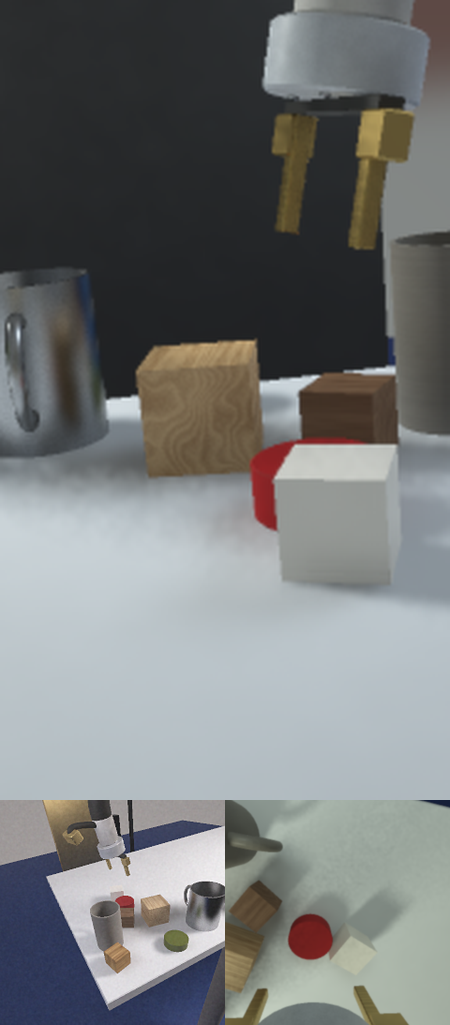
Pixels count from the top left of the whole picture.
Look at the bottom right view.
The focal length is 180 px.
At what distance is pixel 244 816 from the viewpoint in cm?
17.1

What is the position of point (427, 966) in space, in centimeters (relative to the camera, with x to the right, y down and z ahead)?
(14.8, 9.4, 32.0)

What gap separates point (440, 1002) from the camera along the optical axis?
1.165ft

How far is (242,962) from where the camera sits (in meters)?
0.201

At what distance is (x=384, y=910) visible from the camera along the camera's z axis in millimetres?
273

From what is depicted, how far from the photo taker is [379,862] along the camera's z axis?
249 mm

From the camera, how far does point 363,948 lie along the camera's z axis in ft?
0.779

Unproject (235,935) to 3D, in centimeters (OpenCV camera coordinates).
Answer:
(-14.2, 3.3, 22.5)

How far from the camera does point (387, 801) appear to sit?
226 mm

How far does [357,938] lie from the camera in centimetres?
23.7
